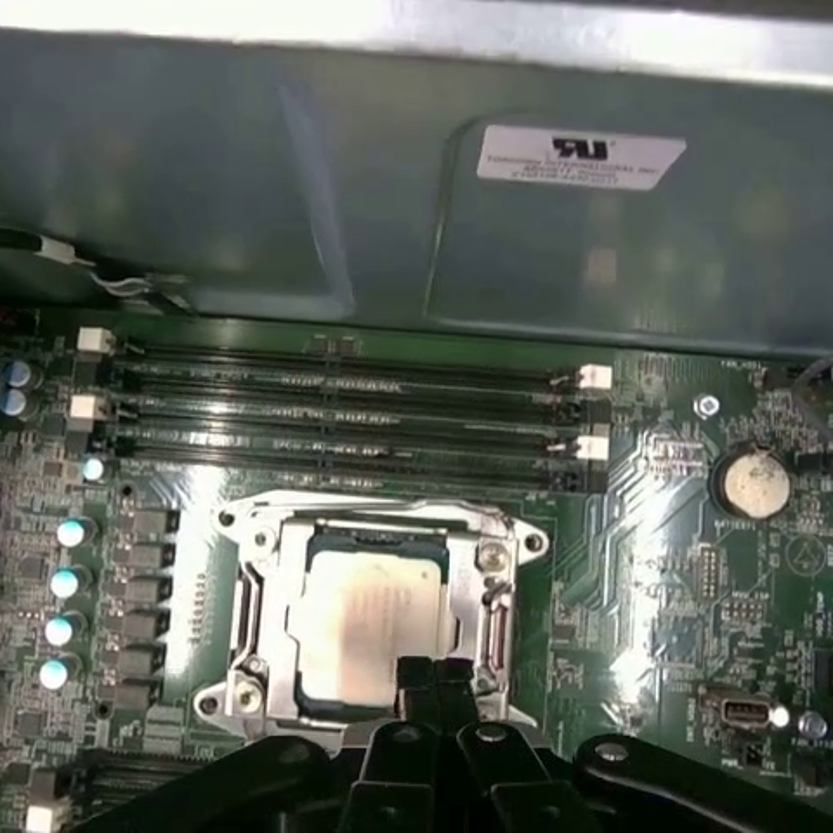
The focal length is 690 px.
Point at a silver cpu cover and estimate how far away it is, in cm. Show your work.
Location: (353, 585)
Edges: (234, 609), (511, 632)
Size in pixels = sqrt((511 - 234)**2 + (632 - 609)**2) = 278 px
Real size ~ 8.2 cm
Distance from the camera = focal length * real size / size in pixels = 690 * 8.2 / 278 = 20.4 cm
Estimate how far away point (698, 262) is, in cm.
14.8
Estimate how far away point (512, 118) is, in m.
0.098
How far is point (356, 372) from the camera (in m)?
0.215
